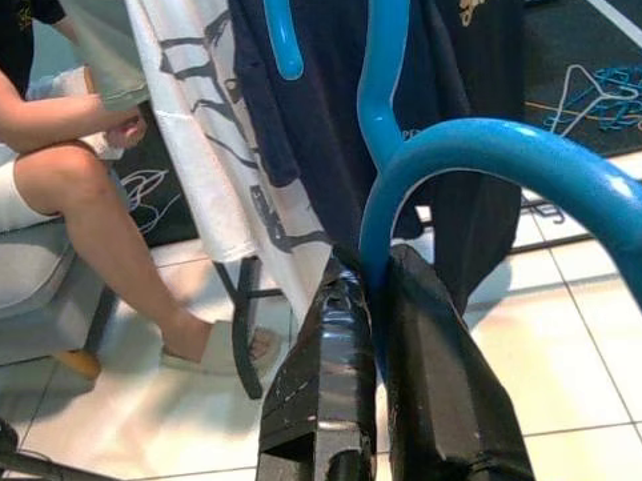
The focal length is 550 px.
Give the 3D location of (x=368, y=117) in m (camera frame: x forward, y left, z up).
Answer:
(0.098, -0.009, 0.022)

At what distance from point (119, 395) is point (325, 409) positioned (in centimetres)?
112.1

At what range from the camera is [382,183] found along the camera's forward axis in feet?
0.27

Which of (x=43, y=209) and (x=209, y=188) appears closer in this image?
(x=209, y=188)

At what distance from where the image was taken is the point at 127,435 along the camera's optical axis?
1.01 metres

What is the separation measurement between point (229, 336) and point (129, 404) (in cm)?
23.1

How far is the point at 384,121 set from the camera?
9.7 cm

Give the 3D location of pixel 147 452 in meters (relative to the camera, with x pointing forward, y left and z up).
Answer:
(0.976, 0.311, -0.378)

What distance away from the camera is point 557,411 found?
869 millimetres

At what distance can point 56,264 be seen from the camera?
90.0cm

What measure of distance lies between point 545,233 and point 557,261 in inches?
3.12

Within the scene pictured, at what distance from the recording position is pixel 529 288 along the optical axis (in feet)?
3.42

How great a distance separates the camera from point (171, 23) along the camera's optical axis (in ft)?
1.79

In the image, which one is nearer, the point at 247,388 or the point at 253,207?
the point at 253,207

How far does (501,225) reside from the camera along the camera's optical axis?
2.808 feet

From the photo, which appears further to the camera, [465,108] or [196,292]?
[196,292]

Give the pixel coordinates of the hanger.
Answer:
(508, 157)

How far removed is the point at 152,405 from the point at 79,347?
178mm
